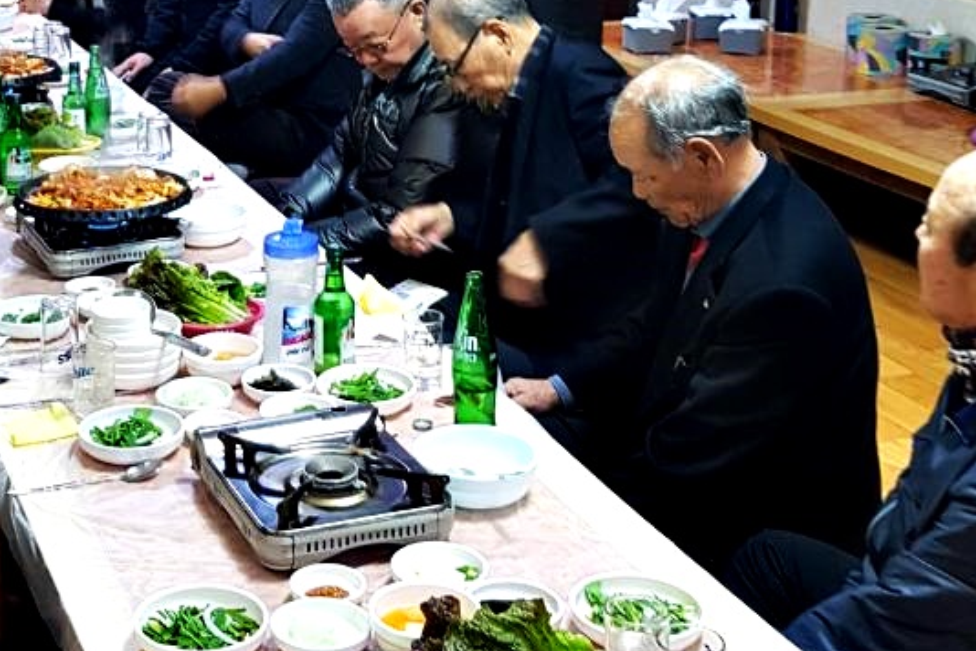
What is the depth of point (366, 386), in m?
2.514
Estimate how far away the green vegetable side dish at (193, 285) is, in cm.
283.8
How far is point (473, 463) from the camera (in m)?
2.281
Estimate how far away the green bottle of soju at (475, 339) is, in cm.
246.3
